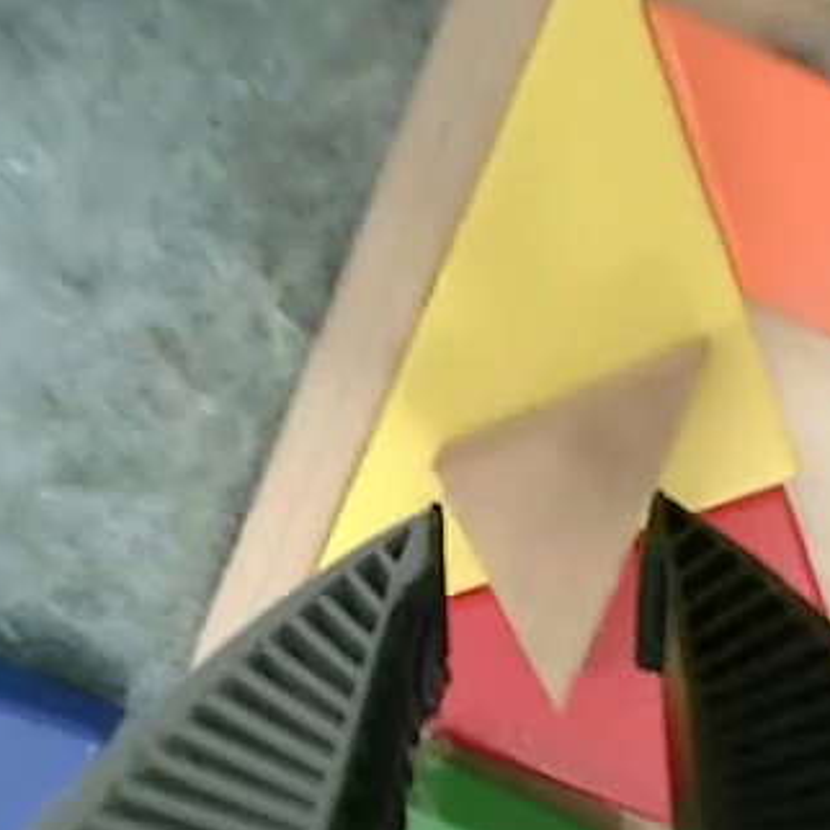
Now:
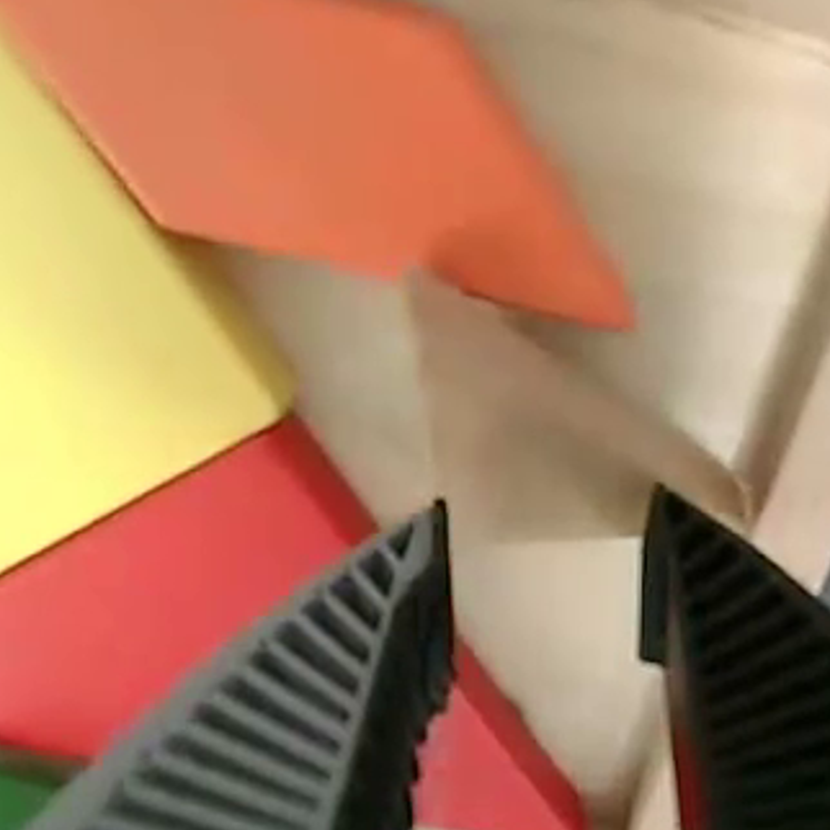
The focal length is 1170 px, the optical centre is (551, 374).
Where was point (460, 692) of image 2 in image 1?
out of view
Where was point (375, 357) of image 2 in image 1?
out of view
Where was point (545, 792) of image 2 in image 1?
out of view
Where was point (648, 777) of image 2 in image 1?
out of view
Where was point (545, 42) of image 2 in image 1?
out of view
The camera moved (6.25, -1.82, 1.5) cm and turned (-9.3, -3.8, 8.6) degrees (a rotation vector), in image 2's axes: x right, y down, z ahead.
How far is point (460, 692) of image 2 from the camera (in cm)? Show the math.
In image 1: out of view, so can't triangulate
Estimated depth ≈ 12.9 cm
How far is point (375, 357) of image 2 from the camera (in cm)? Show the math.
In image 1: out of view, so can't triangulate
Estimated depth ≈ 11.8 cm
